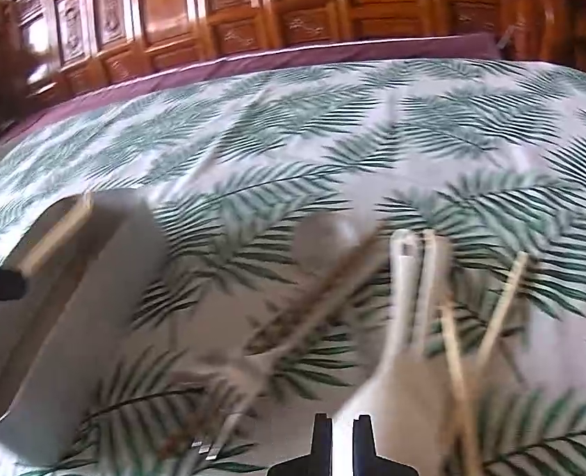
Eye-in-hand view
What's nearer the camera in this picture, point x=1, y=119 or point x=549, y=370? point x=549, y=370
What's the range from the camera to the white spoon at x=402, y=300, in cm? about 23.7 cm
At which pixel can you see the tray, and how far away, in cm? x=65, y=335, 21.8 cm
